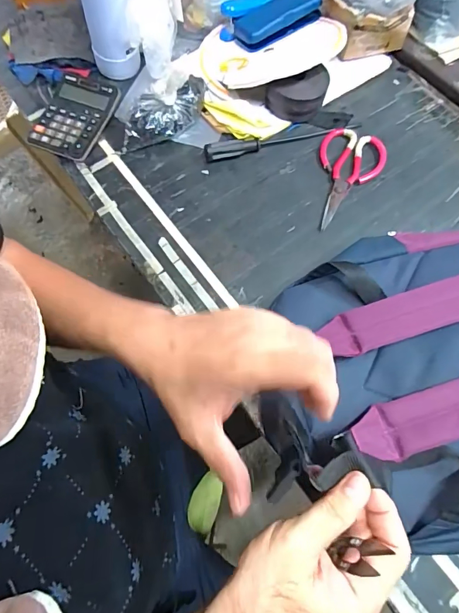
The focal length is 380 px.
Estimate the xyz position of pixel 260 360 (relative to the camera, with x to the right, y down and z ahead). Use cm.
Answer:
(2.1, 3.6, 25.7)

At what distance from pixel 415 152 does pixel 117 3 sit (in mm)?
511

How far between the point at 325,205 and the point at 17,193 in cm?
144.3

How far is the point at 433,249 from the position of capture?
50.3 centimetres

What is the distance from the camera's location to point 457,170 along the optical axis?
0.614m

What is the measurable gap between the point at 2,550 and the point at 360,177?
61.1 cm

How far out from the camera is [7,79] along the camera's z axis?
67.8 centimetres

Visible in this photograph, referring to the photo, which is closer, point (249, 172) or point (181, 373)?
point (181, 373)

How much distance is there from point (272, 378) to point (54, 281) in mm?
232

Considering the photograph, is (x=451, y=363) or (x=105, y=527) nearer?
(x=105, y=527)

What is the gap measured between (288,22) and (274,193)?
30.9 centimetres

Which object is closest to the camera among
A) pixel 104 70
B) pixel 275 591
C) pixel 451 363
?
pixel 275 591

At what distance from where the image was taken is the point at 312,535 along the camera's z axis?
0.254 meters

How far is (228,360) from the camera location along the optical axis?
264 millimetres

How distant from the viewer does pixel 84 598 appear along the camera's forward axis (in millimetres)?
270

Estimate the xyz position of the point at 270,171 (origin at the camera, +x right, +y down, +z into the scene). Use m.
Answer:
(0.064, -0.214, 0.607)

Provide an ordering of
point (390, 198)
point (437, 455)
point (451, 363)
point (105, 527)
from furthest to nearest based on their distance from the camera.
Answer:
point (390, 198)
point (451, 363)
point (437, 455)
point (105, 527)

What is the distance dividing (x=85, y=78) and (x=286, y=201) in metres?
0.400

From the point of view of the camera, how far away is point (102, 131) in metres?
0.612

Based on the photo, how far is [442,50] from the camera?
2.194ft

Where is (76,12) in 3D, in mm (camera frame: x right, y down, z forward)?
(-273, -525, 684)

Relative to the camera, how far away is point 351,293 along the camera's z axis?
491 millimetres
